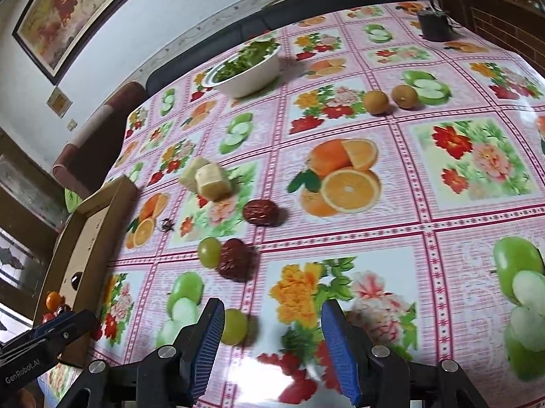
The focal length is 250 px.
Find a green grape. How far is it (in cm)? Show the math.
Pixel: (209, 248)
Endpoints: (206, 267), (211, 236)
Apparent size = sqrt((211 - 206)^2 + (267 - 236)^2) = 31 px
Real size ≈ 2.4 cm
Distance = focal length * real size / apparent size = 250 * 2.4 / 31 = 19.4 cm
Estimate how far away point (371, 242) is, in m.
0.15
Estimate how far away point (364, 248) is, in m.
0.15
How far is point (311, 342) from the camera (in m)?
0.13
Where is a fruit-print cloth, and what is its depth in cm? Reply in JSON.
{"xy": [459, 168], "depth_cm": 14.1}
